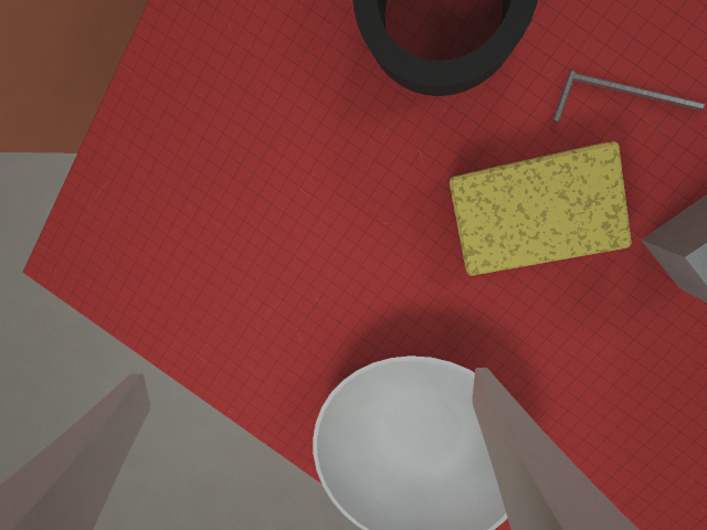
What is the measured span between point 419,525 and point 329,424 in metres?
0.104

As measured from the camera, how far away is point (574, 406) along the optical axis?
0.359 m

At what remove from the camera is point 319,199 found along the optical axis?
35.8cm

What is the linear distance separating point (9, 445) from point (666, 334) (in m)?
2.018

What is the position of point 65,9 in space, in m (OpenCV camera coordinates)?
(-0.323, -0.287, 0.544)

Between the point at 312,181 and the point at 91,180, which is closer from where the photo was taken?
the point at 312,181

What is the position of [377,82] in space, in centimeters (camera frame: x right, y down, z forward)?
(1.6, -12.6, 33.4)

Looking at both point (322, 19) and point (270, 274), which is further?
point (270, 274)

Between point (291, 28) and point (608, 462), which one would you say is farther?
point (608, 462)

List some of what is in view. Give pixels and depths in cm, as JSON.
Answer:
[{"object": "sponge", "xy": [541, 209], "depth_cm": 30.5}, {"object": "bowl", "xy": [407, 448], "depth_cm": 38.4}, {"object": "hex key", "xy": [620, 88], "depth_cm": 30.6}]

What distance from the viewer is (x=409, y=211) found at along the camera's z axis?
349 mm

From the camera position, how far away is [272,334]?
15.25 inches

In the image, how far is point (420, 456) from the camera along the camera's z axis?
384 millimetres

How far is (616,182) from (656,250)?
0.055 metres

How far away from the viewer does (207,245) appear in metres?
0.381

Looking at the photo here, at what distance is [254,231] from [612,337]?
27.2cm

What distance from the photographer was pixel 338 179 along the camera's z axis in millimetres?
353

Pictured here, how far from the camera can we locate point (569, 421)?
1.186 ft
